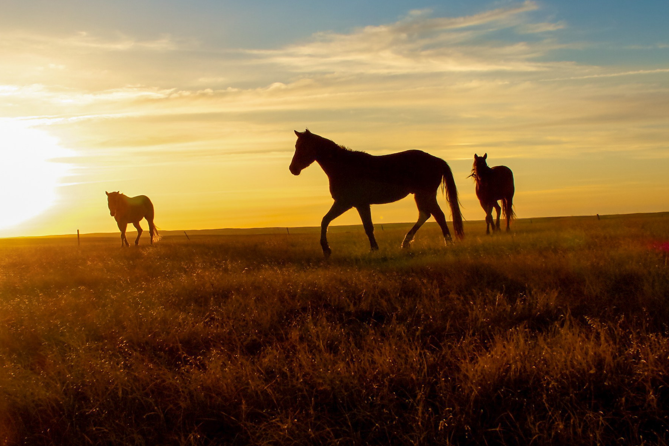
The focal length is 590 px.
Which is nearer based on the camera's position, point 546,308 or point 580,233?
point 546,308

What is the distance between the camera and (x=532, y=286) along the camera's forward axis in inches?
278

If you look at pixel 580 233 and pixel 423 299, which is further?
pixel 580 233

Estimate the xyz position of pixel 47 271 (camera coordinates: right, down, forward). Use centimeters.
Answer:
(-657, 111, 1318)

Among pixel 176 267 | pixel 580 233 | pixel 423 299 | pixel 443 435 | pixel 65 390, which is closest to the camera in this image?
pixel 443 435

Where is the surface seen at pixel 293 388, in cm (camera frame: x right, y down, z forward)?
(-30, 120, 429)

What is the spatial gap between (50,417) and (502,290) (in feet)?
17.0

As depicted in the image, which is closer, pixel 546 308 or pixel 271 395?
pixel 271 395

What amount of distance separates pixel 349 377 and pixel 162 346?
7.47 ft

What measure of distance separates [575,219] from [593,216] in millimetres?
9164

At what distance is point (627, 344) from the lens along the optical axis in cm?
503

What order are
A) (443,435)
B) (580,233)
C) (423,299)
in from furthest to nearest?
(580,233)
(423,299)
(443,435)

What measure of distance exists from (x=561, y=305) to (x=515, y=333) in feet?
4.69

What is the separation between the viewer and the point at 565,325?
544 centimetres

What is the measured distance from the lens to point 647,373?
13.7ft

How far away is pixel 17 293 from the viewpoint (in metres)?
9.91

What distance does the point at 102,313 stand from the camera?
7096 mm

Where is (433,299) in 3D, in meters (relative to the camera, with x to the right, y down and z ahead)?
(1.14, 0.88, 6.89)

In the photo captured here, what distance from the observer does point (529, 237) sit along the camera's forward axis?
47.4ft

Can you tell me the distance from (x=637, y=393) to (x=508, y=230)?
49.1 feet

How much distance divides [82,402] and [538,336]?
12.6 feet

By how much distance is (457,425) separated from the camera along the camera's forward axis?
365 centimetres

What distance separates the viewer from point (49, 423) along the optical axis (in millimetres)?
4130
